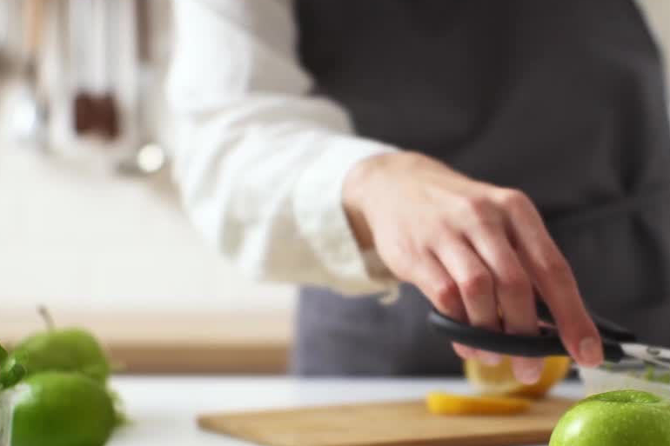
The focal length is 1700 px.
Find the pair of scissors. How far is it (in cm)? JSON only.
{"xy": [609, 342], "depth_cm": 92.9}
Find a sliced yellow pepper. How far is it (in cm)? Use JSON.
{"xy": [473, 403], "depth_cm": 112.3}
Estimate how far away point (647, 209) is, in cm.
142.9
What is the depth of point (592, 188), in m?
1.389
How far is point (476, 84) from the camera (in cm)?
139.9
